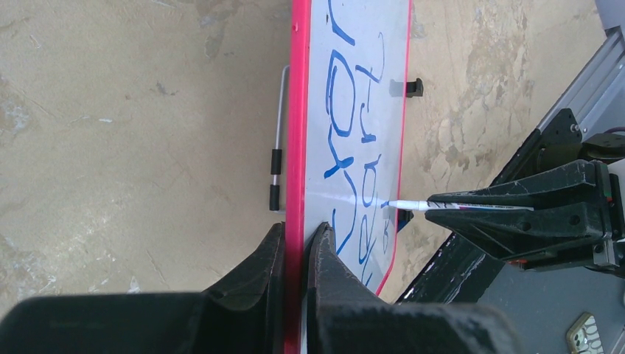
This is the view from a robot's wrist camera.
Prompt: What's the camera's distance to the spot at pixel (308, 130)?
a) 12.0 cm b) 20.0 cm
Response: a

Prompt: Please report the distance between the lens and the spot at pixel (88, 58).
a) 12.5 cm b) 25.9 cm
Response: b

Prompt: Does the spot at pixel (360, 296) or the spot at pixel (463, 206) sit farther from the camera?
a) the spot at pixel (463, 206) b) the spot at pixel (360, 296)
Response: a

